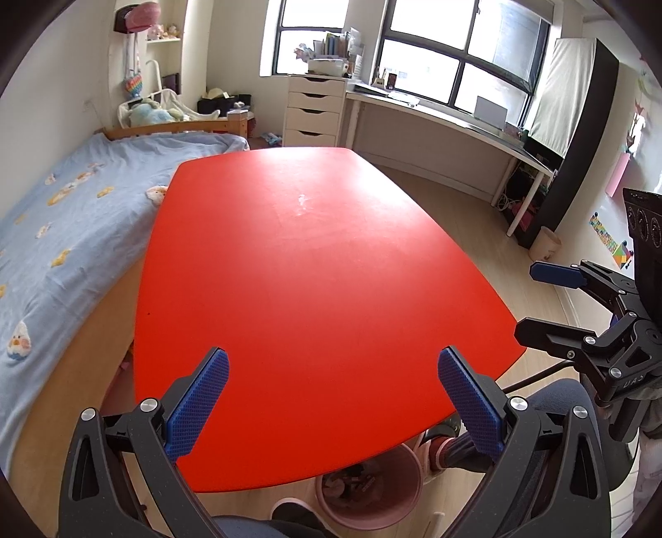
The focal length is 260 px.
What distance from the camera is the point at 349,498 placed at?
0.46 m

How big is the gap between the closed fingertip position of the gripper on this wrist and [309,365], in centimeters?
12.9

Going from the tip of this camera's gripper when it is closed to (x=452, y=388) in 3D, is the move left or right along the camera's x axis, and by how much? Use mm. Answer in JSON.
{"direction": "right", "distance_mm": 50}

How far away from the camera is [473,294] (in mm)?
350

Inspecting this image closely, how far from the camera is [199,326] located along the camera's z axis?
0.832 feet

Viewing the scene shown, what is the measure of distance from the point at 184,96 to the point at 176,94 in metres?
0.19

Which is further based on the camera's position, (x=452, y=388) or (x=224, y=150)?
(x=224, y=150)

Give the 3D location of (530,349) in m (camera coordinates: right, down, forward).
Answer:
(0.894, 0.317, 0.879)

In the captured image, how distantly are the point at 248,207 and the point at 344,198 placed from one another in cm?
18.6

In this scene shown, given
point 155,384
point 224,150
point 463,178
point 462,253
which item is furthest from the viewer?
point 463,178

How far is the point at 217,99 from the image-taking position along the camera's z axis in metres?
1.45

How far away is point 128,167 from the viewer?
66.3 centimetres

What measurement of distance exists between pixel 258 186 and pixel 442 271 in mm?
386

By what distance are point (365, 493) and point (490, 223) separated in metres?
1.82

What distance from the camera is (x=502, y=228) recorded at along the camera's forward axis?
1582 millimetres

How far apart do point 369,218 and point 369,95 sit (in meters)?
1.20

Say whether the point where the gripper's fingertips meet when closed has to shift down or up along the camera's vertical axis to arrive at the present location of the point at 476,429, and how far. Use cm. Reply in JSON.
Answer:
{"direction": "down", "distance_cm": 1.9}

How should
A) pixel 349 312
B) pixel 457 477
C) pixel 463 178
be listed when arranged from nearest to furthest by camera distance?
1. pixel 349 312
2. pixel 457 477
3. pixel 463 178

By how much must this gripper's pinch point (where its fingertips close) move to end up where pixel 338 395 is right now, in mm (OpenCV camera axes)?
(4, 76, 97)

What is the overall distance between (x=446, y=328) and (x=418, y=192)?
162.7 cm

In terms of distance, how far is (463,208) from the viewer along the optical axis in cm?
166.0

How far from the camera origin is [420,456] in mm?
518

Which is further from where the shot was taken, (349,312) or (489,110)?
(489,110)

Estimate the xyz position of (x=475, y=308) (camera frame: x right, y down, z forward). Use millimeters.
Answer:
(205, 41, 330)

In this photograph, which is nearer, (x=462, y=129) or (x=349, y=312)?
(x=349, y=312)

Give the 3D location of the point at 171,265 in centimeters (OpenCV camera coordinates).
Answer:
(-23.0, -2.2, 30.6)

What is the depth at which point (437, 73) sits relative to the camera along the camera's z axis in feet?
4.60
